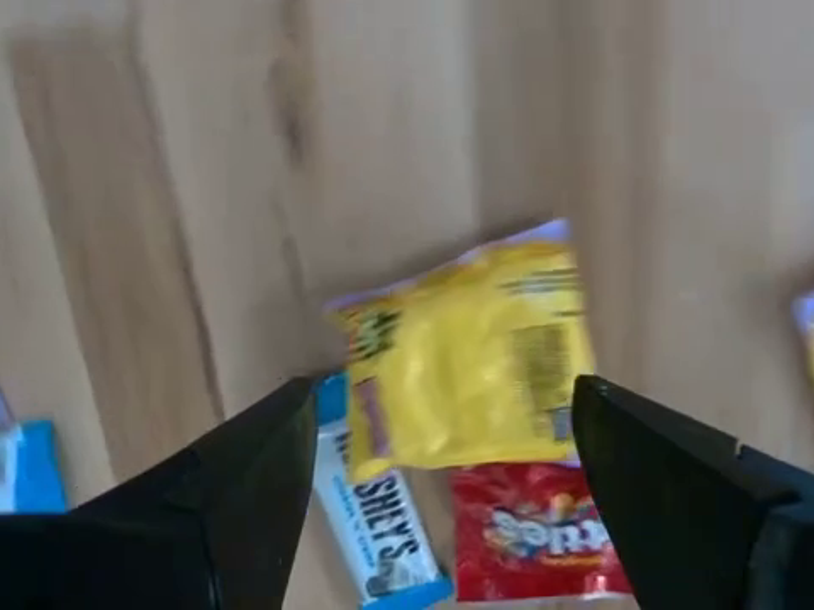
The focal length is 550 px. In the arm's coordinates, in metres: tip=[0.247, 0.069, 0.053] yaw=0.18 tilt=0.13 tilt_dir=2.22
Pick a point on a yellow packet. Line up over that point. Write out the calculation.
Yellow packet: pixel (472, 353)
Spot straight below the gripper: (450, 337)
Error right in the picture ≈ 0.006 m
Error up in the picture ≈ -0.004 m
Picture right, in the arm's axes = (cos(yaw), sin(yaw)) = (cos(0.18), sin(0.18)) = (0.984, 0.179)
Picture up, in the arm's axes = (-sin(yaw), cos(yaw)) = (-0.179, 0.984)
Move = error right × picture right + error up × picture up = 0.006 × (0.984, 0.179) + (-0.004) × (-0.179, 0.984) = (0.007, -0.003) m
New position = tip + move = (0.247, 0.069) + (0.007, -0.003) = (0.254, 0.066) m
Length of the move = √(0.007² + (-0.003)²) = 0.008 m
Already lined up (within 0.02 m)? 0.008 < 0.02, so yes
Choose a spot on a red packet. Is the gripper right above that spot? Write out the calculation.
Red packet: pixel (540, 529)
Spot straight below the gripper: (450, 337)
Error right in the picture ≈ 0.031 m
Error up in the picture ≈ -0.068 m
Picture right, in the arm's axes = (cos(yaw), sin(yaw)) = (cos(0.18), sin(0.18)) = (0.984, 0.179)
Picture up, in the arm's axes = (-sin(yaw), cos(yaw)) = (-0.179, 0.984)
Move = error right × picture right + error up × picture up = 0.031 × (0.984, 0.179) + (-0.068) × (-0.179, 0.984) = (0.043, -0.061) m
New position = tip + move = (0.247, 0.069) + (0.043, -0.061) = (0.290, 0.008) m
Length of the move = √(0.043² + (-0.061)²) = 0.075 m
Lined up (within 0.02 m)? 0.075 ≥ 0.02, so no
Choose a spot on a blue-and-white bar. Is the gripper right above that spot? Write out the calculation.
Blue-and-white bar: pixel (377, 517)
Spot straight below the gripper: (450, 337)
Error right in the picture ≈ -0.022 m
Error up in the picture ≈ -0.068 m
Picture right, in the arm's axes = (cos(yaw), sin(yaw)) = (cos(0.18), sin(0.18)) = (0.984, 0.179)
Picture up, in the arm's axes = (-sin(yaw), cos(yaw)) = (-0.179, 0.984)
Move = error right × picture right + error up × picture up = -0.022 × (0.984, 0.179) + (-0.068) × (-0.179, 0.984) = (-0.009, -0.071) m
New position = tip + move = (0.247, 0.069) + (-0.009, -0.071) = (0.238, -0.002) m
Length of the move = √((-0.009)² + (-0.071)²) = 0.072 m
Lined up (within 0.02 m)? 0.072 ≥ 0.02, so no
